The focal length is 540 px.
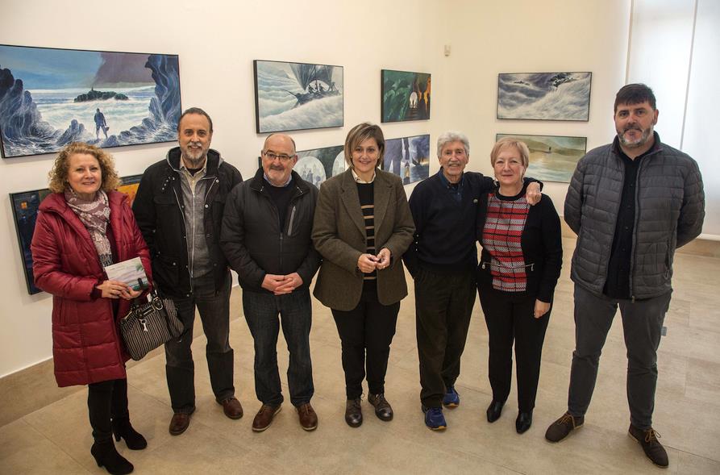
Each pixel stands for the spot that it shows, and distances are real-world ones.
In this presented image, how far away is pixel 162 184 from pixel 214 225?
39 centimetres

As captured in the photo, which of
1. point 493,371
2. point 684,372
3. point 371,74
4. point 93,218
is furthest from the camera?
point 371,74

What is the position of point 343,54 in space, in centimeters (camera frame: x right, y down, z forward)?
(-20, -220, 649)

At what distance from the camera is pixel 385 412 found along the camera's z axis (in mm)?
3762

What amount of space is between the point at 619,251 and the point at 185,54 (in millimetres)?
3726

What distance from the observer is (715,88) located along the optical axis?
7.52m

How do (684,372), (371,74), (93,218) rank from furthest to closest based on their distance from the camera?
(371,74) > (684,372) > (93,218)

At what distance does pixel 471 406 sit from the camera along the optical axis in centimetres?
395

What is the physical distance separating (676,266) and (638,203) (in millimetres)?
5138

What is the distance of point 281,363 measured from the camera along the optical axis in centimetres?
466

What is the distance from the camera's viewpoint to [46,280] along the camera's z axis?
9.27ft

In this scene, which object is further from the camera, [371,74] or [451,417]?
[371,74]

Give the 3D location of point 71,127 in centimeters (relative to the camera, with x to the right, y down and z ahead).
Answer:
(-203, -77, 379)

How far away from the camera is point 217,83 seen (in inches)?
194

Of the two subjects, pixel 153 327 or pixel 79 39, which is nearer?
pixel 153 327

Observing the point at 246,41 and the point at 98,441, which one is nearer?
the point at 98,441

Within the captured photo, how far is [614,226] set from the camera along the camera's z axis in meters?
3.12

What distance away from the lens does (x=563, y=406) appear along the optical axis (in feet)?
13.0

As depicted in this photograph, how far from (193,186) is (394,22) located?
5118mm

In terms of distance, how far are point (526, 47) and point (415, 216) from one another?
6.36 metres

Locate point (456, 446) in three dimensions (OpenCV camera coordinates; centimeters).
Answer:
(63, 135, 350)

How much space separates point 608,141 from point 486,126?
194 centimetres

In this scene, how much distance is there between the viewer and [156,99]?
436 centimetres
